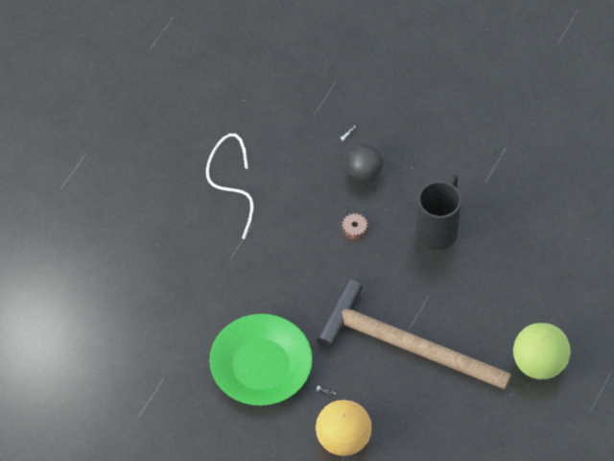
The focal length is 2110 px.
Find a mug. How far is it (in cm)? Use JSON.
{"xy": [438, 214], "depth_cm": 328.8}
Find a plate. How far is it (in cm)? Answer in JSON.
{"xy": [260, 359], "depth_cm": 316.1}
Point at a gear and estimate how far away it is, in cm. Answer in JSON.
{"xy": [350, 228], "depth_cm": 326.5}
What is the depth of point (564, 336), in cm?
311.1
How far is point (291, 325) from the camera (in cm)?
317.2
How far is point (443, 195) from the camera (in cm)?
323.8
